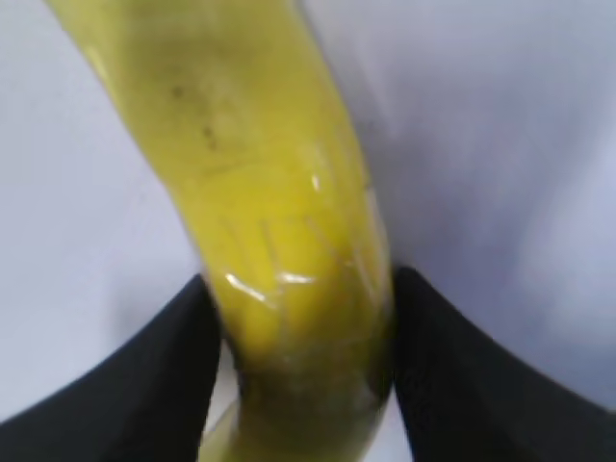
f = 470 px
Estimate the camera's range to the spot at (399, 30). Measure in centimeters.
Roughly 10.1 centimeters
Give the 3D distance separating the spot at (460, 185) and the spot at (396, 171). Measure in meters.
Roughly 0.016 meters
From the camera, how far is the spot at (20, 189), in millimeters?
Roughly 120 millimeters
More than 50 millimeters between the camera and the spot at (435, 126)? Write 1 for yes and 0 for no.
1
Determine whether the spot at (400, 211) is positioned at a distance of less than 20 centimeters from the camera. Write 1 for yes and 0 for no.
1
